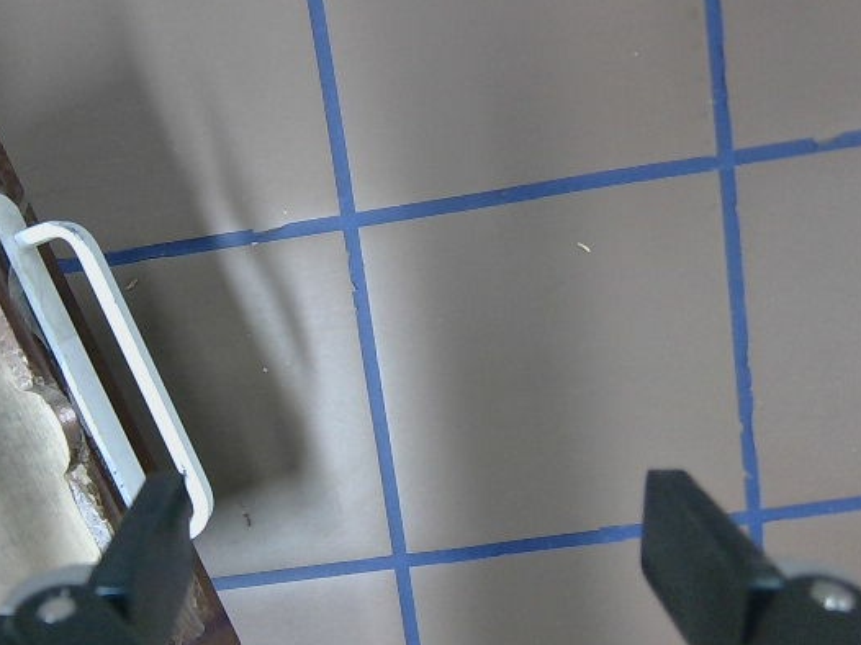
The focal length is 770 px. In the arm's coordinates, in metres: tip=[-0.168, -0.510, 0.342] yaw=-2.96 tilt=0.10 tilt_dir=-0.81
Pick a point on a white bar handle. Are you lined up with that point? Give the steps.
White bar handle: pixel (22, 238)
Where the gripper would land: (418, 297)
Error right in the image: about -0.182 m
Error up in the image: about 0.048 m
Image right, in the arm's axes = (cos(yaw), sin(yaw)) = (cos(-2.96), sin(-2.96)) = (-0.984, -0.181)
Image up, in the arm's axes = (-sin(yaw), cos(yaw)) = (0.181, -0.984)
Move = error right * image right + error up * image up = -0.182 * (-0.984, -0.181) + 0.048 * (0.181, -0.984) = (0.188, -0.014) m
Target = tip + move = (-0.168, -0.510) + (0.188, -0.014) = (0.020, -0.524) m
Length of the move = sqrt(0.188^2 + (-0.014)^2) = 0.189 m
Lined up (within 0.02 m)? 0.189 >= 0.02, so no
